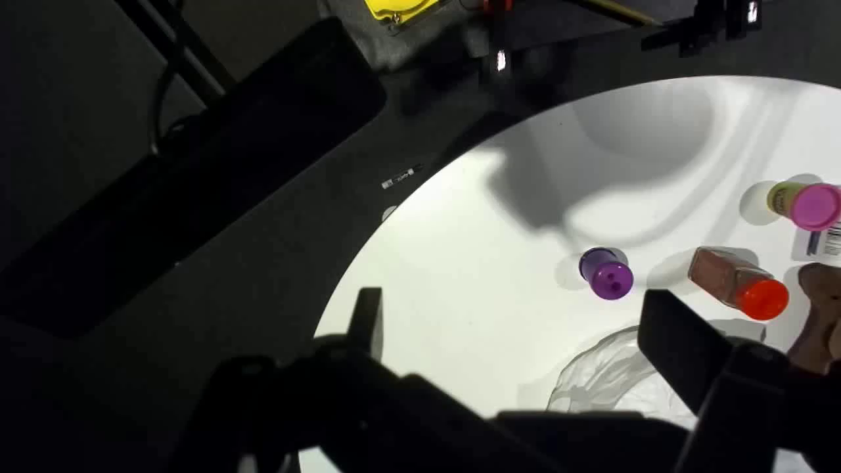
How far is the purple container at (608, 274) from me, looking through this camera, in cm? 51.2 centimeters.
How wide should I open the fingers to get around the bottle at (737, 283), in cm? 5.1 centimeters.
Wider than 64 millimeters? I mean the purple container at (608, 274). Nope.
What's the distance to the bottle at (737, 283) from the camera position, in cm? 50.2 centimeters.
